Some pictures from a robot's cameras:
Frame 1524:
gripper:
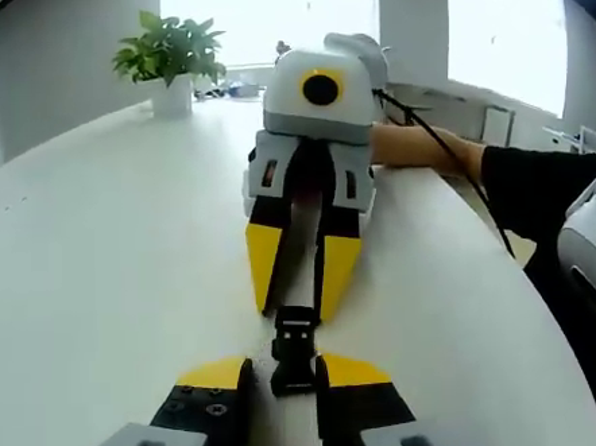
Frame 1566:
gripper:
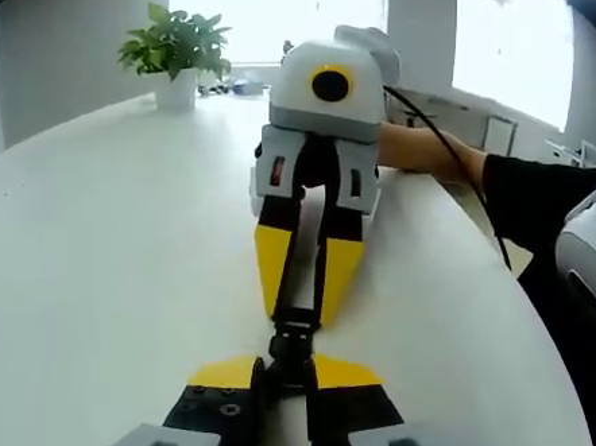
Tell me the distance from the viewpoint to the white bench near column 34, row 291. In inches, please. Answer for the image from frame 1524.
5.7 inches
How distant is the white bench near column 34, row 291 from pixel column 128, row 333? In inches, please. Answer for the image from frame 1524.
4.2 inches
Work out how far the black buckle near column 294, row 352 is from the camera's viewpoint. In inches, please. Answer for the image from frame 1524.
4.8 inches
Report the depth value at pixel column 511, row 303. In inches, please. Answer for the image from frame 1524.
6.0 inches
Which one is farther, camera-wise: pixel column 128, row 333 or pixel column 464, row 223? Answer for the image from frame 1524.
pixel column 464, row 223
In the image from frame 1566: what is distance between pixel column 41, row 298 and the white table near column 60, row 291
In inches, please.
0.6 inches
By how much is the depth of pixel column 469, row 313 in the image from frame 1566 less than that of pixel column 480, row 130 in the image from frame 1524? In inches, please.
81.9 inches
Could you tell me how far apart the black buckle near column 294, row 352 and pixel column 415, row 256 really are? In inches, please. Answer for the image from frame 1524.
4.9 inches
